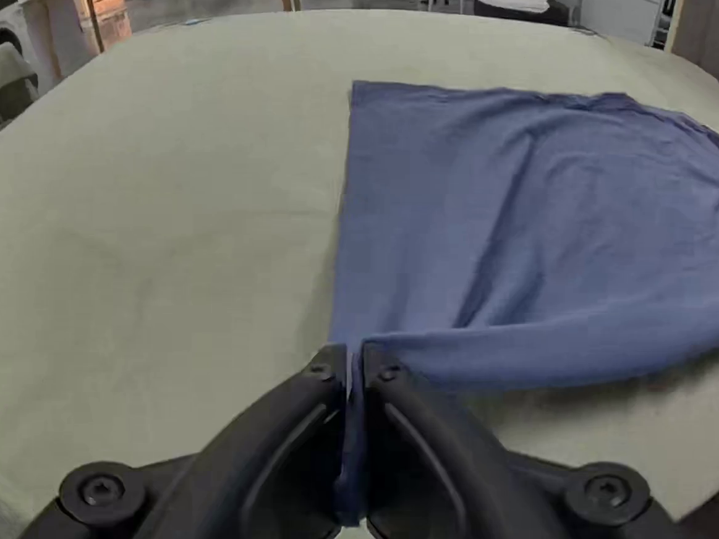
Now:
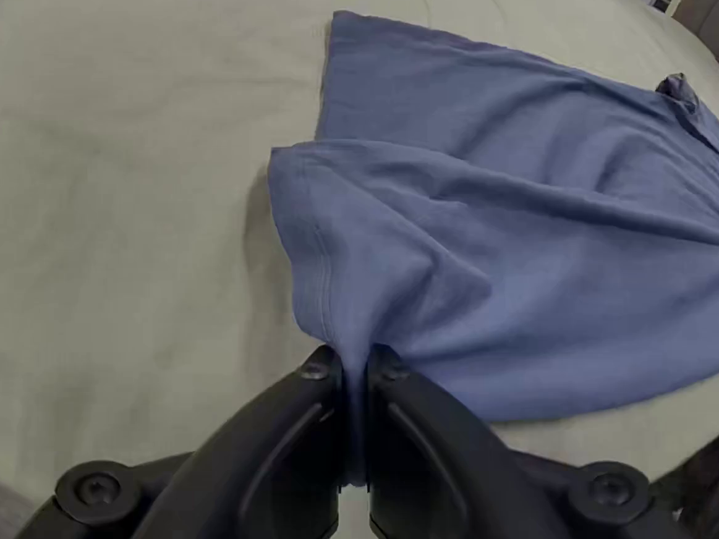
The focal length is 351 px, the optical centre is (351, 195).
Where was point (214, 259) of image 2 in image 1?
[269, 364]
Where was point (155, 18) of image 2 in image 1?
[193, 144]
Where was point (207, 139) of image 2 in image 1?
[253, 261]
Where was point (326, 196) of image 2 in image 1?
[357, 308]
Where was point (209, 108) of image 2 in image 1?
[252, 233]
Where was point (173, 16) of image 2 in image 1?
[209, 143]
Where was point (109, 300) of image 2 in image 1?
[180, 399]
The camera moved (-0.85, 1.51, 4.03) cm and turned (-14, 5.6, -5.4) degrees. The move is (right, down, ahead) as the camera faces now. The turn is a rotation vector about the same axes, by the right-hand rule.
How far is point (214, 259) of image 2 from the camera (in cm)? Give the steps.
Match in image 1: (269, 364)
Lens distortion: too large to triangulate
Estimated depth ~ 16.5 cm
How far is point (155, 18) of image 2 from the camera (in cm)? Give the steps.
Match in image 1: (193, 144)
Lens distortion: too large to triangulate
Estimated depth ~ 29.8 cm
